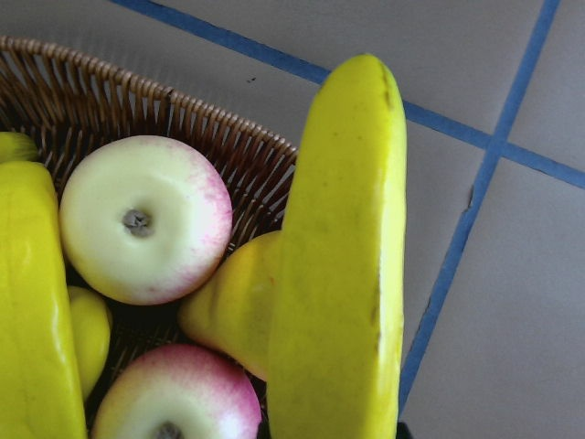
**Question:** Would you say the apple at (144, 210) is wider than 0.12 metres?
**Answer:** no

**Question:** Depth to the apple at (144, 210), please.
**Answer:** about 0.177 metres

